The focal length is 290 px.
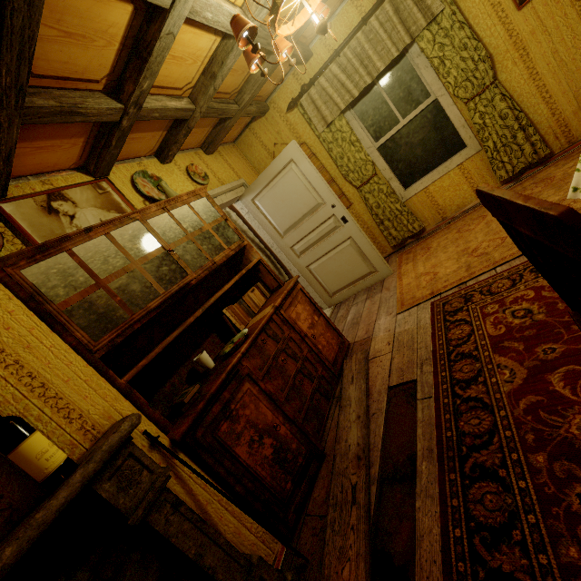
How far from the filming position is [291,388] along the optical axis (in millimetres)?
2285

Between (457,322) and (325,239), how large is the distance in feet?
6.92

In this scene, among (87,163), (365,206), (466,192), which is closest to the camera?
(87,163)

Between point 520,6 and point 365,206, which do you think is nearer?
point 520,6

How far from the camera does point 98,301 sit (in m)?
1.68

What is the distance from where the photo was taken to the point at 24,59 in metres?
1.38

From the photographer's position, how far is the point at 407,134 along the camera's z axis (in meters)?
3.82

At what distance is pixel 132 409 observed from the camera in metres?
1.47

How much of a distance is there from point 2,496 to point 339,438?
1746 millimetres

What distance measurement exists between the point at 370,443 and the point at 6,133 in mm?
2842

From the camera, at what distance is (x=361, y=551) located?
1.37 m

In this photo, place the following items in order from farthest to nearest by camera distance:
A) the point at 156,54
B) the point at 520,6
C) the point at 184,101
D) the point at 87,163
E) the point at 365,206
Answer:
the point at 365,206
the point at 520,6
the point at 184,101
the point at 87,163
the point at 156,54

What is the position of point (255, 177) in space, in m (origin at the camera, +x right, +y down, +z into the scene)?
(-0.55, -1.78, 4.58)

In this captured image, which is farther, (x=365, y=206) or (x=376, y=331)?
(x=365, y=206)

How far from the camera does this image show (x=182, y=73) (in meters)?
2.45

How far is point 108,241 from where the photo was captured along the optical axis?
1866 millimetres

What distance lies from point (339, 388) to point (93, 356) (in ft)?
6.29

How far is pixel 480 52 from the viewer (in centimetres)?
307

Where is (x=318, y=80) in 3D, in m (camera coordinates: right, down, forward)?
(0.35, -2.63, 3.64)

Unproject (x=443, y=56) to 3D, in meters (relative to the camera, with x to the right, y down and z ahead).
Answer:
(1.67, -2.55, 3.17)

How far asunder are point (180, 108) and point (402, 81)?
8.92 ft

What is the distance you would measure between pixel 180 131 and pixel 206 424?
2.81 meters

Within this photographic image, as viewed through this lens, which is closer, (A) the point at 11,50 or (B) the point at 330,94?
(A) the point at 11,50
